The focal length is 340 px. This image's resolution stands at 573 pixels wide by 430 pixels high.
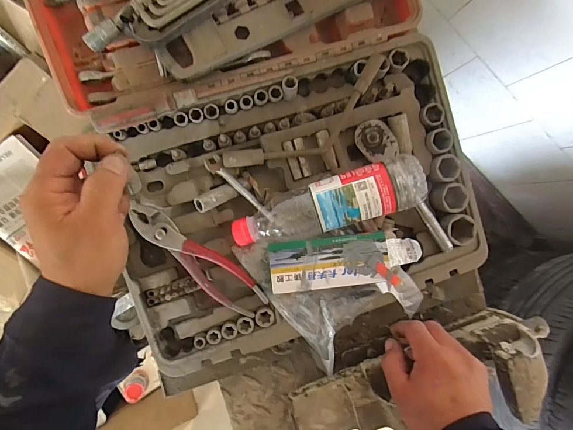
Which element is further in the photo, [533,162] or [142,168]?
[533,162]

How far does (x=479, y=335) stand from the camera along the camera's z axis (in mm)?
464

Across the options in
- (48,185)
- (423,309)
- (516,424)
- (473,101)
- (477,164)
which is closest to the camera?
(48,185)

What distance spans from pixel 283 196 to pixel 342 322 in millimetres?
179

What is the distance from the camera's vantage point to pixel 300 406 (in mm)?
431

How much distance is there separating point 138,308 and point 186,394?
53.9 centimetres

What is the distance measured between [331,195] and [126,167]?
0.680 feet

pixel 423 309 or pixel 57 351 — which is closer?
pixel 57 351

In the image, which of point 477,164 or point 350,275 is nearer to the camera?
point 350,275

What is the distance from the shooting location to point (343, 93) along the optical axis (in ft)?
1.48

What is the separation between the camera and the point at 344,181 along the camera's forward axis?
1.246ft

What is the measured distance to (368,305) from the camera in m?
0.44

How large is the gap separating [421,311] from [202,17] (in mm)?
491

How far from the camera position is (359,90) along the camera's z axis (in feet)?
1.36

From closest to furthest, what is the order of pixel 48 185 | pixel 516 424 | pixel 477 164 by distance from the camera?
pixel 48 185
pixel 516 424
pixel 477 164

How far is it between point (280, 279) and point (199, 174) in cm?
16.4

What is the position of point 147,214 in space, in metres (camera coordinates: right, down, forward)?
(-0.169, -0.001, 0.409)

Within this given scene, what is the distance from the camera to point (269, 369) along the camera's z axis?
1.582 ft

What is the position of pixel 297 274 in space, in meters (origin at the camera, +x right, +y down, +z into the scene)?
(0.014, 0.072, 0.403)

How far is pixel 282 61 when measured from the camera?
41.6 centimetres

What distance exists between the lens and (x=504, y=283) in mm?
915

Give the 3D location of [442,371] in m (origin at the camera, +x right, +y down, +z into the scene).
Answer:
(0.156, 0.156, 0.337)

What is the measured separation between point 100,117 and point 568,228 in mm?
1272
